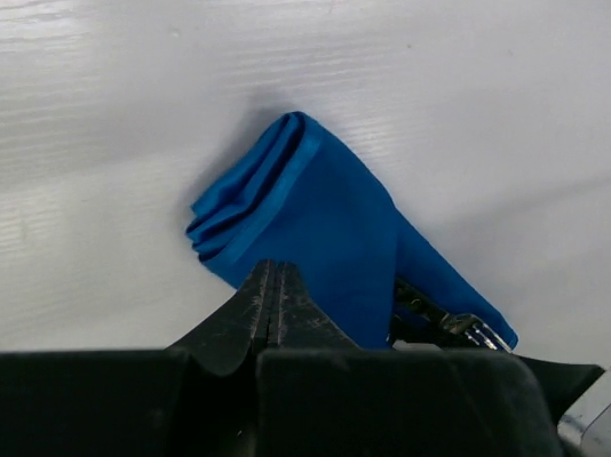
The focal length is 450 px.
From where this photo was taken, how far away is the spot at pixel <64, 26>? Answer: 16 cm
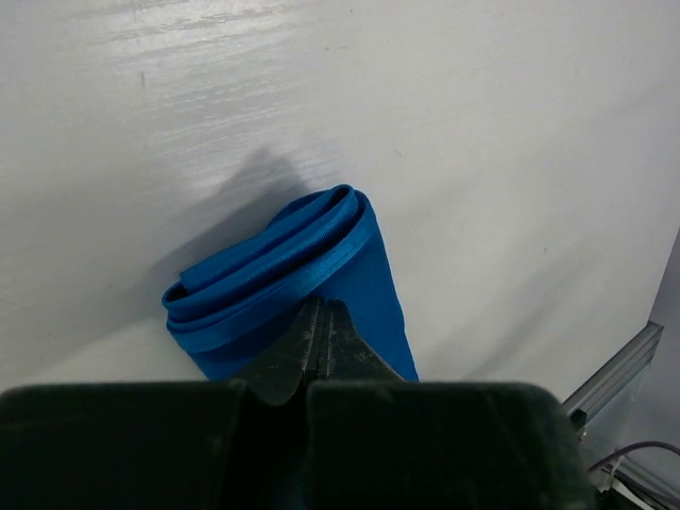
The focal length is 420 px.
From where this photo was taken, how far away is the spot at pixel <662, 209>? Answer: 42 cm
